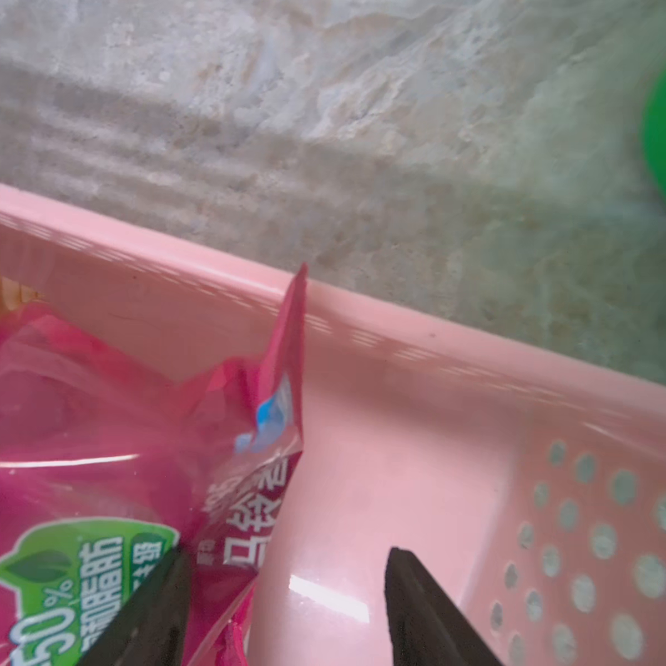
Along the approach vector, what's the offset from the TCP to the pink basket located at (478, 414)? 66 millimeters
Which way is the pink basket located at (478, 414) from the fingertips, left or right, and how far? right: 78 millimeters
